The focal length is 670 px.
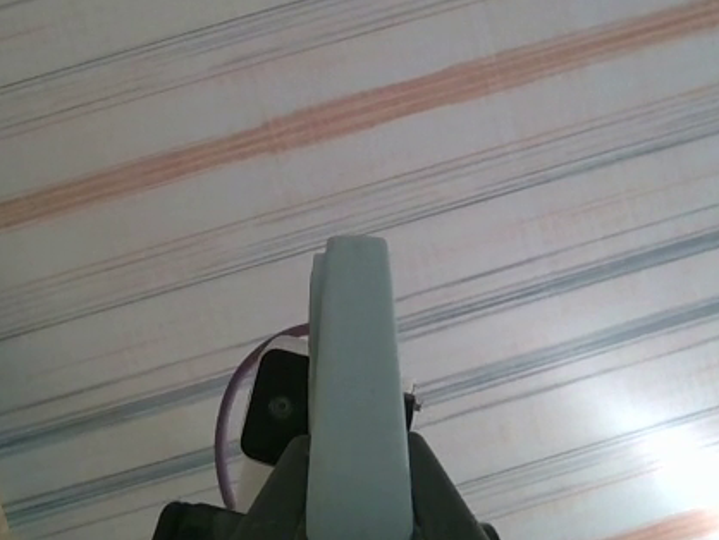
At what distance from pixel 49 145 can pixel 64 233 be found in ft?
0.29

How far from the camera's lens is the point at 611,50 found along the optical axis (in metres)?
0.67

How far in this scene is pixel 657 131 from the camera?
26.96 inches

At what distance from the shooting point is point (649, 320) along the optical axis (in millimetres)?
714

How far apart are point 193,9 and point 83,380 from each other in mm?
390

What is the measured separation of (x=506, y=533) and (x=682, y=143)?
1.481ft

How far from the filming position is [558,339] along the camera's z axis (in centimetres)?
71.1

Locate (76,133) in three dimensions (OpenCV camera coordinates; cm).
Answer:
(-28.0, -13.5, 64.8)

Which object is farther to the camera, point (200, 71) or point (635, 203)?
point (635, 203)

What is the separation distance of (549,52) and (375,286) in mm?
638

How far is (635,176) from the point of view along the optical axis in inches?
27.18

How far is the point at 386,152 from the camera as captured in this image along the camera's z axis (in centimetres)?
67.1

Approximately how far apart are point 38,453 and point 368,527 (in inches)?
28.48

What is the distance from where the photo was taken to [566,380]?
718 millimetres

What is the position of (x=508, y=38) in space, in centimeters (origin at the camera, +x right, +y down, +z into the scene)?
(14.9, -23.2, 66.1)

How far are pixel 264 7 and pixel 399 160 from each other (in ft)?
0.66

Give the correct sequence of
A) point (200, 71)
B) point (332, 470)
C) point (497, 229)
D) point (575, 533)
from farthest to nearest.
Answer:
1. point (575, 533)
2. point (497, 229)
3. point (200, 71)
4. point (332, 470)

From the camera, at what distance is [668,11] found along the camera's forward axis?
26.24 inches

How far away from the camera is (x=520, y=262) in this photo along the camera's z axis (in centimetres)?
69.6

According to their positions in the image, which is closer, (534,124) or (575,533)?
(534,124)

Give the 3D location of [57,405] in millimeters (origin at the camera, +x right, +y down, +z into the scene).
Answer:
(-310, 138, 687)

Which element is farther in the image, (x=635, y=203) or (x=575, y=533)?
(x=575, y=533)

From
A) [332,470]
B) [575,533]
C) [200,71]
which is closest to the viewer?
[332,470]
